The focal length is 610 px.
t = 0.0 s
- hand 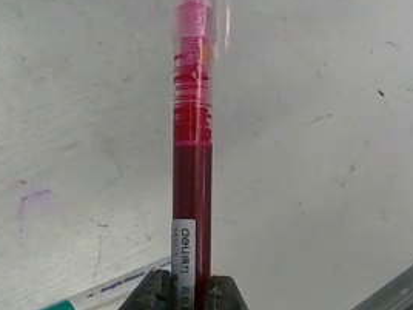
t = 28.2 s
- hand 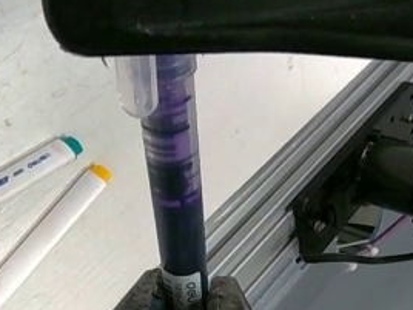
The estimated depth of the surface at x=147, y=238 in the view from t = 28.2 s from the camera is 358 millimetres.
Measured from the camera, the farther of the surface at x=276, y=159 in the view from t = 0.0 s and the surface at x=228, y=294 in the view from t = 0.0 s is the surface at x=276, y=159 in the view from t = 0.0 s.
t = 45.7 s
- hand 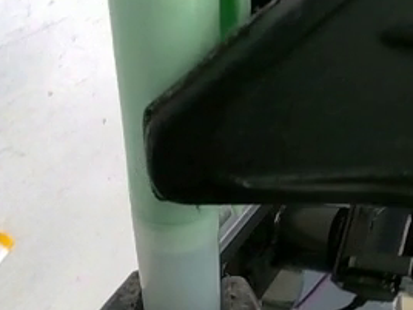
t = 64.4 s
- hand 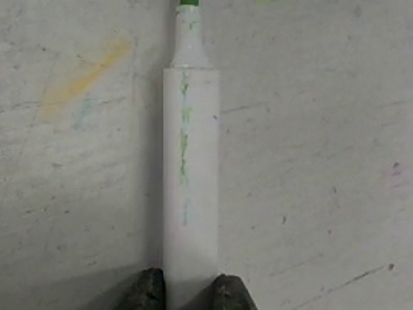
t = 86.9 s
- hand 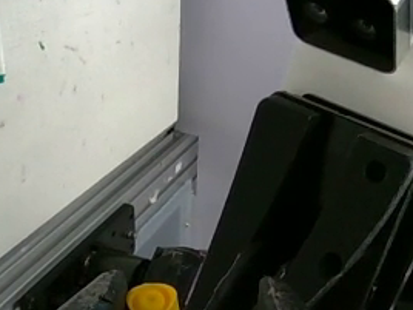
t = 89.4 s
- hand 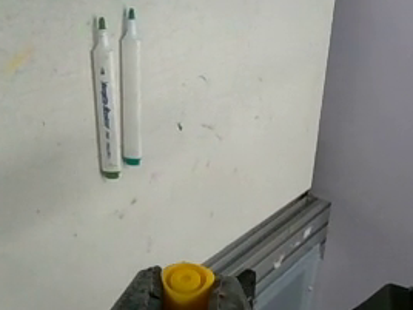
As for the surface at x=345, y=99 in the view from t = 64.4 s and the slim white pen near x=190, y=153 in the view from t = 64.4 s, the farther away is the surface at x=345, y=99 in the view from t = 64.4 s.
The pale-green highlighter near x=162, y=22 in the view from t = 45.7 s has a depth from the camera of 74 millimetres.
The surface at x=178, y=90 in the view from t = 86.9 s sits 768 millimetres from the camera.
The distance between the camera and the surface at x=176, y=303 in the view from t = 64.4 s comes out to 144 millimetres.
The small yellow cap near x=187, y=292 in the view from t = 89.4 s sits 127 millimetres from the camera.
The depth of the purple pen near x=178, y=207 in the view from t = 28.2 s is 114 millimetres.
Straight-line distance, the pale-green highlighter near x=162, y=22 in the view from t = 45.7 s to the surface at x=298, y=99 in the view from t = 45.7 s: 19 millimetres.
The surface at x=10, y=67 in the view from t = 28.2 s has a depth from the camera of 267 millimetres.
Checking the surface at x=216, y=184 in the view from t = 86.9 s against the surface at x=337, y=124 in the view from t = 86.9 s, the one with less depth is the surface at x=337, y=124 in the view from t = 86.9 s.
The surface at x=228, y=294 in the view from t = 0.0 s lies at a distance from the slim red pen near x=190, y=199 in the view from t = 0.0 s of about 23 millimetres.
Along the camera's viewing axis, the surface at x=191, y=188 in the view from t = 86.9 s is 879 millimetres out.
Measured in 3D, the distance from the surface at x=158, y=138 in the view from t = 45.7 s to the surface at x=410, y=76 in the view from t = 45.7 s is 33 millimetres.
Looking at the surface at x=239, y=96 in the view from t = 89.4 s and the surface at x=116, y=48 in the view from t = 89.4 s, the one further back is the surface at x=239, y=96 in the view from t = 89.4 s.
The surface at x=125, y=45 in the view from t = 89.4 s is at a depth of 422 millimetres.
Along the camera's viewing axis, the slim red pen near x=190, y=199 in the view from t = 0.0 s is 134 millimetres out.
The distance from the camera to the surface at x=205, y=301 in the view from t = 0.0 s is 120 millimetres.
